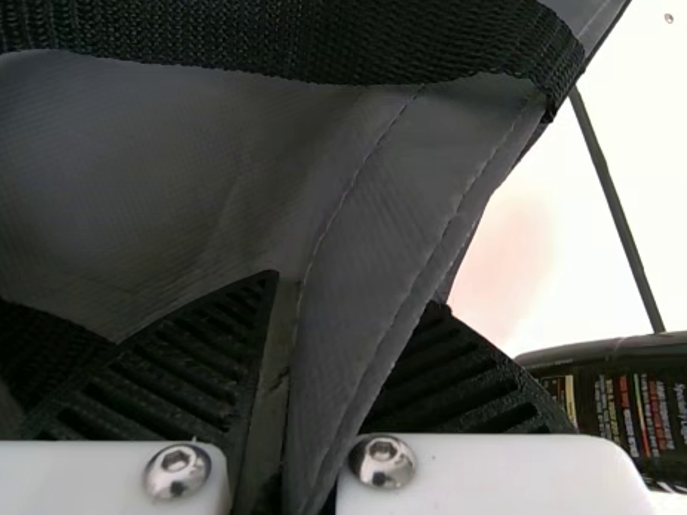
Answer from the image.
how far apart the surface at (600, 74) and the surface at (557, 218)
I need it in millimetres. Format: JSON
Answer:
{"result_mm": 189}
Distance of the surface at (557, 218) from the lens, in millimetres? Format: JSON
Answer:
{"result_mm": 482}
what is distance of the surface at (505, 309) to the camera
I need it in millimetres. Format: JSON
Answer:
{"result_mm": 431}
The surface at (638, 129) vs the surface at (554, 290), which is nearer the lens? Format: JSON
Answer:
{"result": "surface at (554, 290)"}
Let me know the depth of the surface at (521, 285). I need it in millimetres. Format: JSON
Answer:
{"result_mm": 445}
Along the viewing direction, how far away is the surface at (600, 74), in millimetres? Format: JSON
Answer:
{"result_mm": 567}
